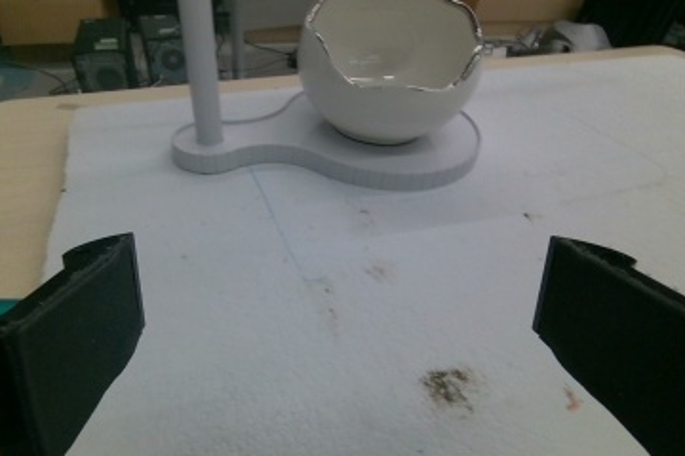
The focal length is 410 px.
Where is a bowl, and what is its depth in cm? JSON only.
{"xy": [391, 52], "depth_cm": 35.4}
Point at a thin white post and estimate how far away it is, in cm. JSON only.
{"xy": [202, 99], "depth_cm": 29.2}
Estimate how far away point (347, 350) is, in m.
0.199
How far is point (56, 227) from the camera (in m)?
0.255
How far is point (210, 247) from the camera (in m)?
0.248
